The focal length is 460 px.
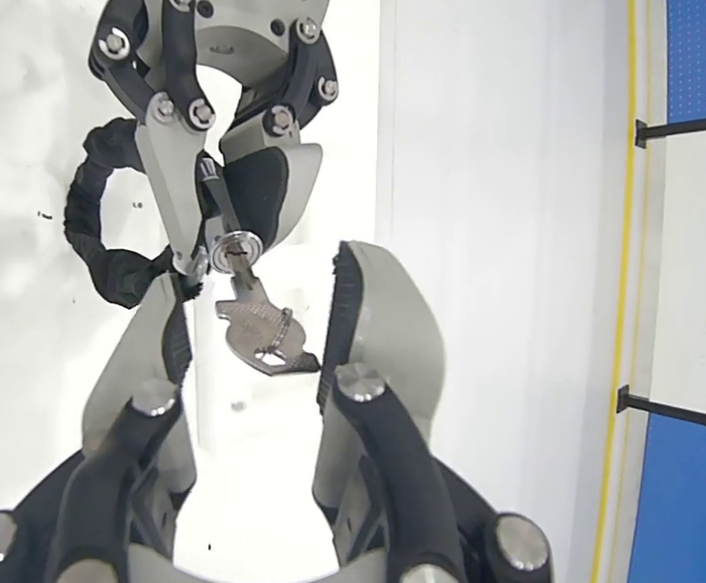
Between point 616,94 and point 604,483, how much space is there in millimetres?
2142

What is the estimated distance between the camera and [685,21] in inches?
102.84

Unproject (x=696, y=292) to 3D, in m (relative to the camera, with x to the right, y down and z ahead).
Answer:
(1.944, 0.006, 2.837)

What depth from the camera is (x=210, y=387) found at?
1.500 feet

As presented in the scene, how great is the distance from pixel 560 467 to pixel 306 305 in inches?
92.25

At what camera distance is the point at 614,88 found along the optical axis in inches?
98.12

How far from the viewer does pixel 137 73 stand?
13.9 centimetres

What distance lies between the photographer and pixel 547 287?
86.18 inches

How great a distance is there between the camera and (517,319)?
204.4 cm

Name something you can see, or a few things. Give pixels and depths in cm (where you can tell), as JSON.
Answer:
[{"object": "lock", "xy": [234, 249], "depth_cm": 15.7}, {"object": "key", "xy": [257, 331]}]

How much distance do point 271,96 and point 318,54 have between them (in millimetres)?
26

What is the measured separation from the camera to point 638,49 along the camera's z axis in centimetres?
267.8

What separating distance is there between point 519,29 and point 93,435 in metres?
2.207

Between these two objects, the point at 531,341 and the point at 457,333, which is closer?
the point at 457,333

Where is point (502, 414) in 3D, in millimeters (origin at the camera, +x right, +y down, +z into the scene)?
(606, 510, 2026)

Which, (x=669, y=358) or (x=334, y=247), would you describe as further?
(x=669, y=358)

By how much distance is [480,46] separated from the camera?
68.01 inches

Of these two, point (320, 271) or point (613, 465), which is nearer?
point (320, 271)
